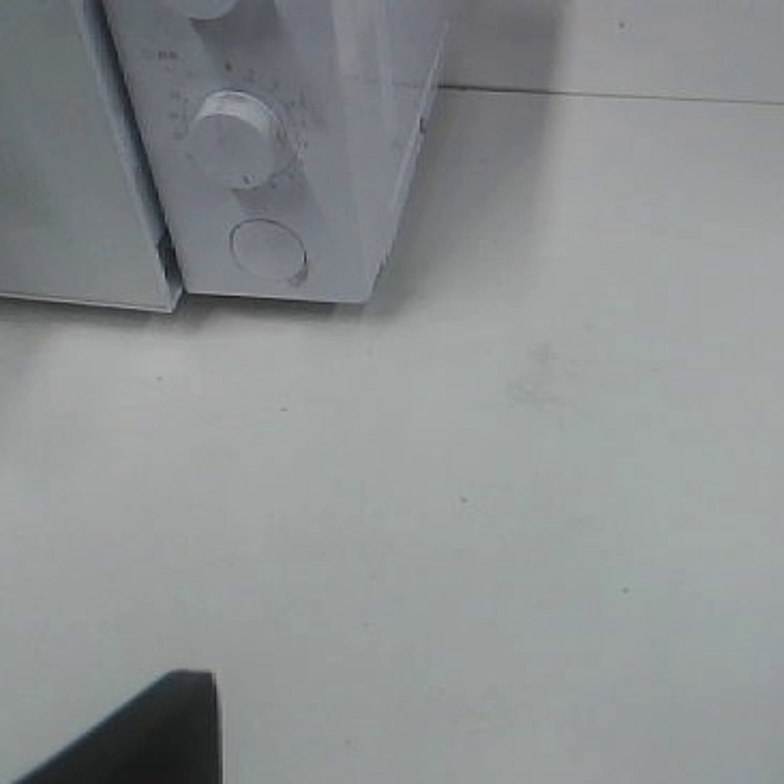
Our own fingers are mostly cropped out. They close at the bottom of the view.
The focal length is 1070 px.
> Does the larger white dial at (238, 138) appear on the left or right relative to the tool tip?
left
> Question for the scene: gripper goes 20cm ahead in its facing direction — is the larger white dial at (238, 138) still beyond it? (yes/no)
yes
